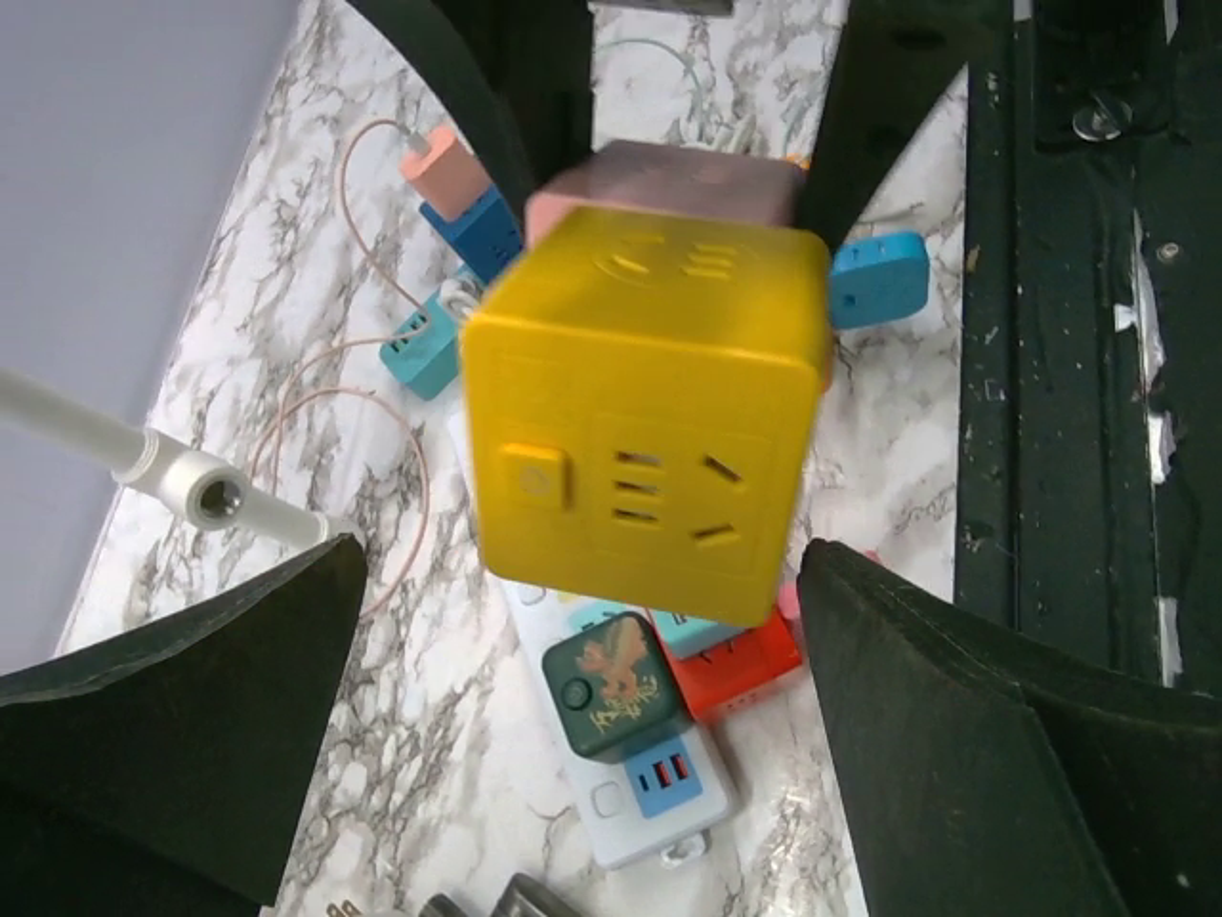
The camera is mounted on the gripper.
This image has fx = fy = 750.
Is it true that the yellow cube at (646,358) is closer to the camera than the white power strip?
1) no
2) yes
2
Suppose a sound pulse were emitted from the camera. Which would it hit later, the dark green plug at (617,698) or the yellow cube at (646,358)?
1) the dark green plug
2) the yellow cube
1
